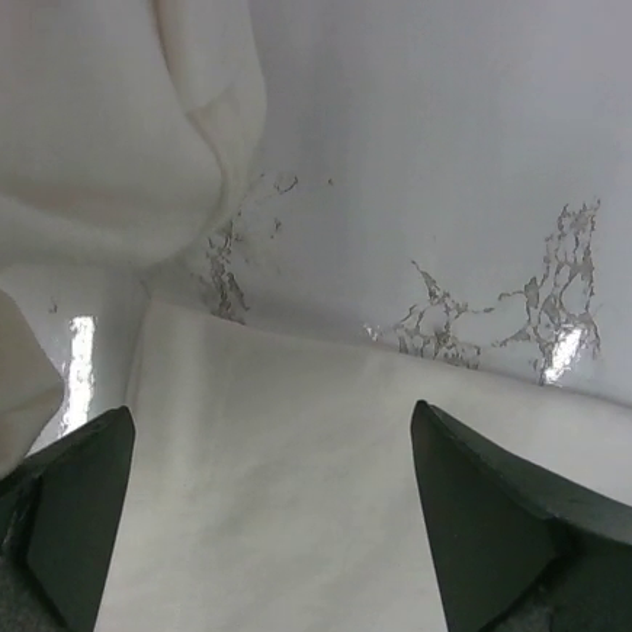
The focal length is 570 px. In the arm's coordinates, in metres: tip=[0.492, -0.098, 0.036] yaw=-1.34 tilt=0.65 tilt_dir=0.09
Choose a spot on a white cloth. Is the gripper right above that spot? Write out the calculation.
White cloth: pixel (272, 574)
Where the gripper would land: (262, 397)
Error right in the image ≈ 0.003 m
Error up in the image ≈ -0.063 m
Image right, in the arm's axes = (cos(yaw), sin(yaw)) = (cos(-1.34), sin(-1.34)) = (0.229, -0.973)
Image up, in the arm's axes = (-sin(yaw), cos(yaw)) = (0.973, 0.229)
Move = error right × image right + error up × image up = 0.003 × (0.229, -0.973) + (-0.063) × (0.973, 0.229) = (-0.061, -0.017) m
Target = tip + move = (0.492, -0.098) + (-0.061, -0.017) = (0.431, -0.115) m
Length of the move = √((-0.061)² + (-0.017)²) = 0.063 m
Lined up (within 0.02 m)? 0.063 ≥ 0.02, so no
